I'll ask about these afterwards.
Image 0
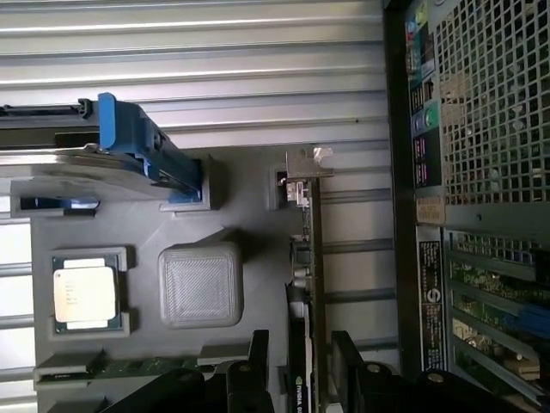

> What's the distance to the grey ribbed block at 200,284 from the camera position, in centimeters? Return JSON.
{"answer_cm": 11.4}
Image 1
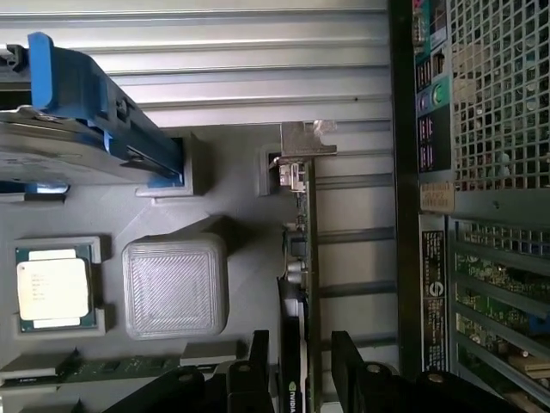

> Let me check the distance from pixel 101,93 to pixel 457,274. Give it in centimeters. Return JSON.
{"answer_cm": 22.6}
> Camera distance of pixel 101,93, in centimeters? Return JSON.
{"answer_cm": 8.4}
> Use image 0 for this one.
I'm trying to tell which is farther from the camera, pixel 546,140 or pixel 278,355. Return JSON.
{"answer": "pixel 278,355"}
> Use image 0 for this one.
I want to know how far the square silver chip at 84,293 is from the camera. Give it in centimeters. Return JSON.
{"answer_cm": 23.0}
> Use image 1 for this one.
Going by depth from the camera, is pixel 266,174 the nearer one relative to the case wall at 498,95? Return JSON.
{"answer": false}
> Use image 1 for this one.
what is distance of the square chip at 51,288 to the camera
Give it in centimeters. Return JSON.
{"answer_cm": 20.6}
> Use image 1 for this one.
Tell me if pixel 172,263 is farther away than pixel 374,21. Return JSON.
{"answer": false}
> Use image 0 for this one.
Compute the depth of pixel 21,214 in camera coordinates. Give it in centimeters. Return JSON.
{"answer_cm": 21.0}
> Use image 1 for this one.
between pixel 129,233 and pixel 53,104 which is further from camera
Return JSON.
{"answer": "pixel 129,233"}
